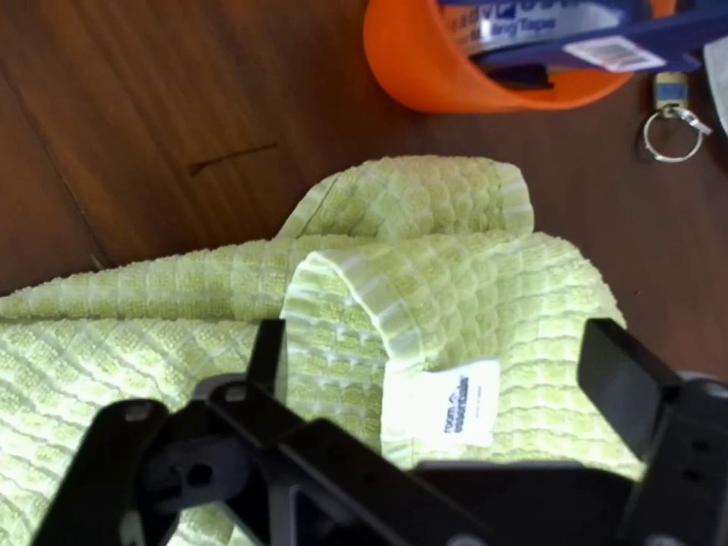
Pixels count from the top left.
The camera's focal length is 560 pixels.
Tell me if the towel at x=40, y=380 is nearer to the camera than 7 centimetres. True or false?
false
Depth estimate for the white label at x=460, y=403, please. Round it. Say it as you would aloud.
seventeen centimetres
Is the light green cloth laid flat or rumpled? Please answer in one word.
Rumpled
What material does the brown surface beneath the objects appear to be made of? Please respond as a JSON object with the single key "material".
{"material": "wood"}
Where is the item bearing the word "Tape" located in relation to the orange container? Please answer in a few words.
Inside the orange container
